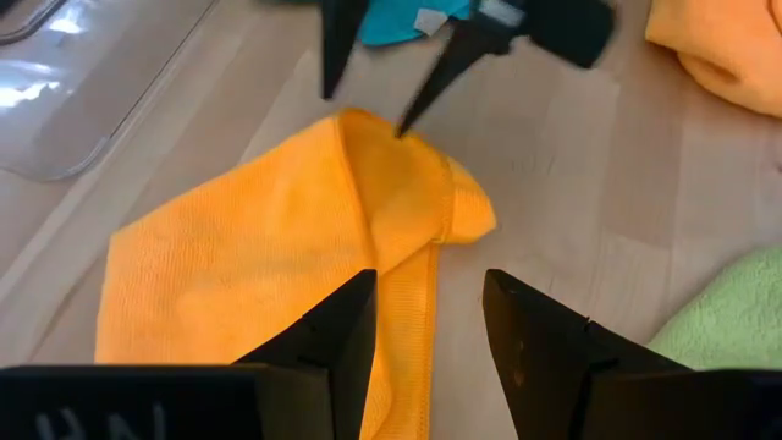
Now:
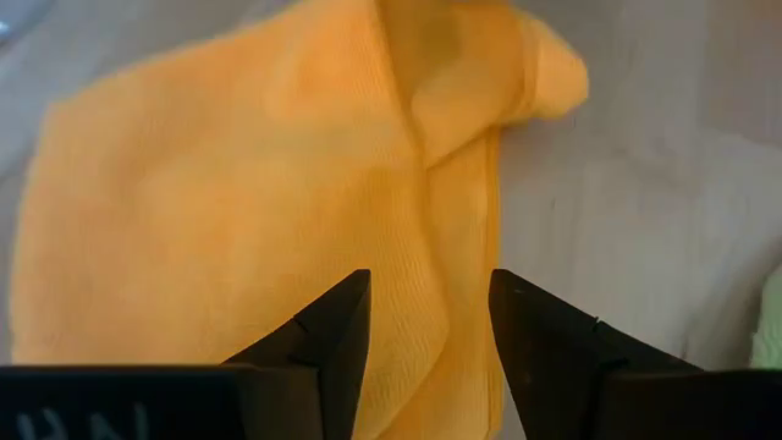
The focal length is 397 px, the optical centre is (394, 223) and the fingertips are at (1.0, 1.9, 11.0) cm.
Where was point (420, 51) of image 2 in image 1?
[378, 184]
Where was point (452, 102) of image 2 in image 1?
[399, 227]
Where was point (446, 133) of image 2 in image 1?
[396, 248]
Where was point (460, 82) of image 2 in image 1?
[404, 209]
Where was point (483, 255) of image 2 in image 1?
[423, 341]
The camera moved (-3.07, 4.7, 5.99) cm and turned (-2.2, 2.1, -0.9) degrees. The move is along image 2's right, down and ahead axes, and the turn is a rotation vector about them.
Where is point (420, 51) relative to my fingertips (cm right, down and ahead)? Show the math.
Same point in image 1: (378, 184)
Lens distortion: small
Corrected for the turn = (378, 184) rotated by (2.2, -2.1, 0.9) degrees = (364, 168)
Parallax in y = 168 - 51 = 117 px
Pixels from centre = 168 - 223 = -55 px
Depth = (focal length · move down - pixels from centre · move ahead) / parallax = (397 · 4.7 - (-55) · 5.99) / 117 = (1865.9 - (-329.45)) / 117 = 2195.35 / 117 = 18.8 cm
Right of the camera = (x - centre x) · depth / focal length = (420 - 394) · 18.8 / 397 = 1.2 cm
Down from the camera = (y - centre y) · depth / focal length = (51 - 223) · 18.8 / 397 = -8.1 cm
Offset = (right, down, depth) - fingertips = (1.2, -8.1, 18.8) - (1.0, 1.9, 11.0) = (0.2, -10.0, 7.8) cm
If I closed now, would that point be between the fingertips? no
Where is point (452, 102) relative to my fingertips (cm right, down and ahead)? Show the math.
Same point in image 1: (399, 227)
Lens distortion: small
Corrected for the turn = (399, 227) rotated by (2.2, -2.1, 0.9) degrees = (385, 212)
Parallax in y = 212 - 102 = 110 px
Pixels from centre = 212 - 223 = -11 px
Depth = (focal length · move down - pixels from centre · move ahead) / parallax = (397 · 4.7 - (-11) · 5.99) / 110 = (1865.9 - (-65.89)) / 110 = 1931.79 / 110 = 17.6 cm
Right of the camera = (x - centre x) · depth / focal length = (452 - 394) · 17.6 / 397 = 2.6 cm
Down from the camera = (y - centre y) · depth / focal length = (102 - 223) · 17.6 / 397 = -5.4 cm
Offset = (right, down, depth) - fingertips = (2.6, -5.4, 17.6) - (1.0, 1.9, 11.0) = (1.6, -7.3, 6.6) cm
If I closed now, would that point be between the fingertips? no
